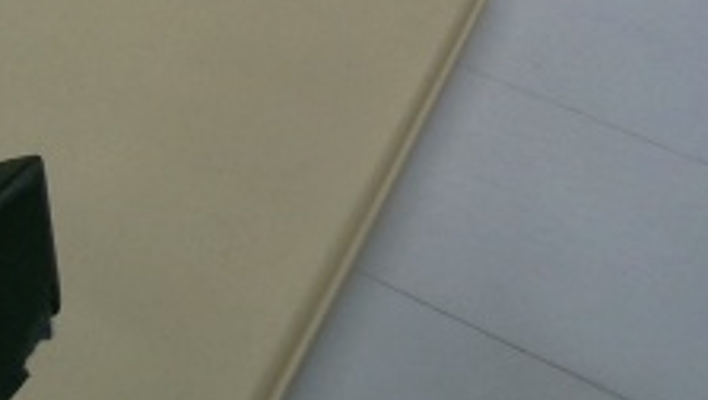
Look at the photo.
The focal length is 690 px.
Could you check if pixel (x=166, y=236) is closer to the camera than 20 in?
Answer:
yes
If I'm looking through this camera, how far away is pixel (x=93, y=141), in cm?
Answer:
24.2 cm
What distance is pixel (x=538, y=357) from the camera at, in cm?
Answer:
22.4 cm
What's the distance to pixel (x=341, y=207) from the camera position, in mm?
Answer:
239 mm
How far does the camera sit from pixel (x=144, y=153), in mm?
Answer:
242 mm
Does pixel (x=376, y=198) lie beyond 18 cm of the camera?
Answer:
yes
